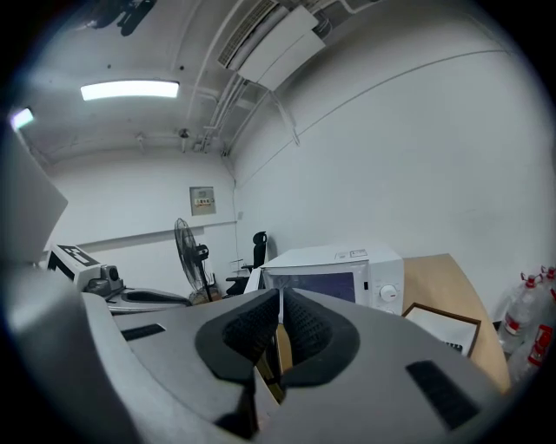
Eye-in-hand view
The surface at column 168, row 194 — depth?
Around 6.9 feet
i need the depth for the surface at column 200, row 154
Around 8.5 feet
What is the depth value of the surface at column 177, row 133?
Around 6.3 feet
